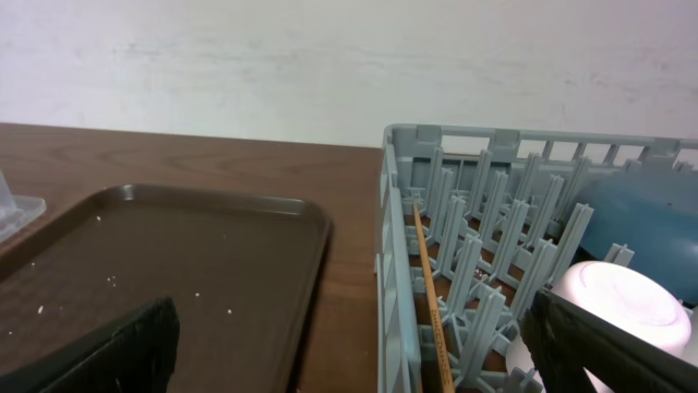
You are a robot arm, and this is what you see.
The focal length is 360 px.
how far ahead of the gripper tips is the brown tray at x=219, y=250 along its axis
9.5 inches
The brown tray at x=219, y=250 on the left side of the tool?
yep
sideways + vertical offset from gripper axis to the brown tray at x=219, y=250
left 5.3 inches, down 5.4 inches
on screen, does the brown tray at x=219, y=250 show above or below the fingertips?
above
